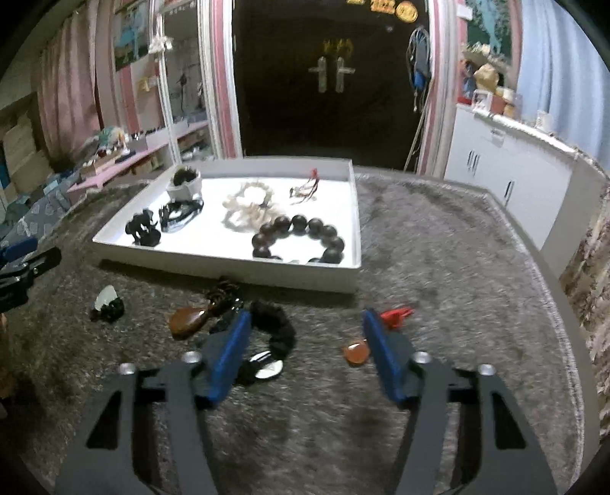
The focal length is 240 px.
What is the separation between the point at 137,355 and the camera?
0.146 metres

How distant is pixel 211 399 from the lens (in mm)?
60

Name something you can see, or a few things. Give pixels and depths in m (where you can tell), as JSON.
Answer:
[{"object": "black fuzzy bracelet", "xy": [274, 331]}, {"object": "white bead bracelet", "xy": [249, 208]}, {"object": "dark bead bracelet", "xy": [300, 238]}, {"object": "red tassel", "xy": [396, 315], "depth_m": 0.163}, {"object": "clear stone pendant", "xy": [106, 300]}, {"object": "white tray", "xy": [228, 267], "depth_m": 0.197}]

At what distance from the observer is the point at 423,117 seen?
4.481ft

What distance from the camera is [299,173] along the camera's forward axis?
0.374 m

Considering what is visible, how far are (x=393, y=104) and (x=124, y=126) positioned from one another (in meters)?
2.158

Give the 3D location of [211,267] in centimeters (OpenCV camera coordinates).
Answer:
(-8.5, 1.5, 20.1)

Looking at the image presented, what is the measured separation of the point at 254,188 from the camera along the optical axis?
0.299 meters

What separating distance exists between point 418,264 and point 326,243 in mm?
99

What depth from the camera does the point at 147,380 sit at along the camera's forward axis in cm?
6.0

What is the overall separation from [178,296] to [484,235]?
15.29 inches

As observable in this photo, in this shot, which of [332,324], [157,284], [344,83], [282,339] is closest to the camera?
[282,339]

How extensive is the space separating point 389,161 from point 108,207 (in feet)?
5.936

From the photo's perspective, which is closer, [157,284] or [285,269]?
[285,269]

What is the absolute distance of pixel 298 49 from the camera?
1199 millimetres

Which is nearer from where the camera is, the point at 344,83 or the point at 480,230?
the point at 480,230

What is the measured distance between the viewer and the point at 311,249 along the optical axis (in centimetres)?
24.5

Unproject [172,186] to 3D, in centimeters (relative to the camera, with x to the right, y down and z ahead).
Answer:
(-22.2, -10.7, 33.6)
